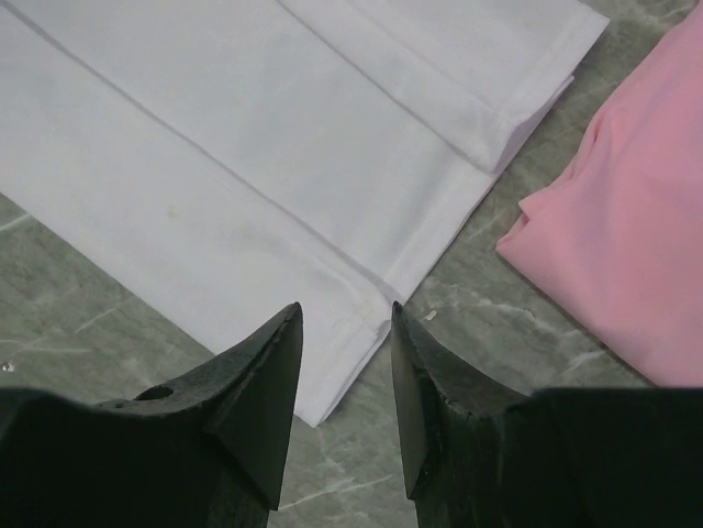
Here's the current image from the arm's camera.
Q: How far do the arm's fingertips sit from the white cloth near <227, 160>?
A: approx. 5.8in
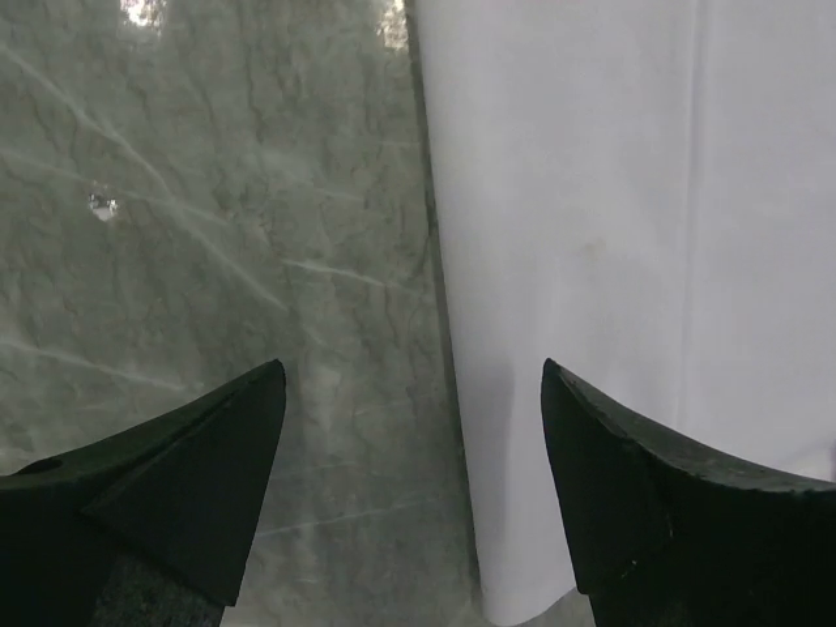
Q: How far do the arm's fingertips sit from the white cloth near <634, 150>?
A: approx. 4.0in
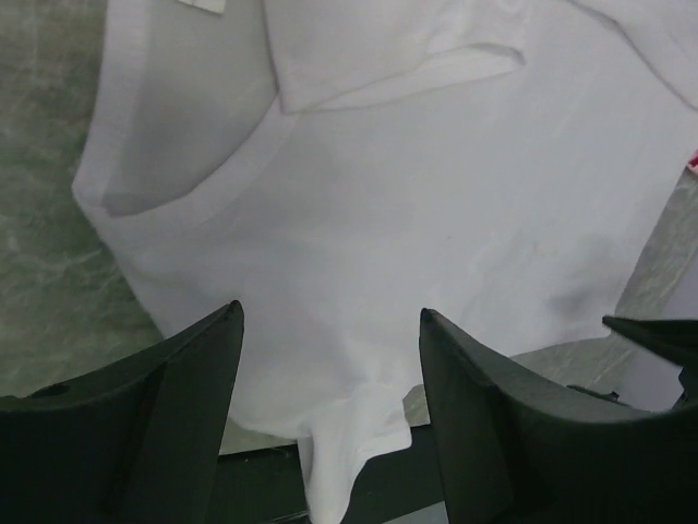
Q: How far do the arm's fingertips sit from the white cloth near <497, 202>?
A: approx. 8.4in
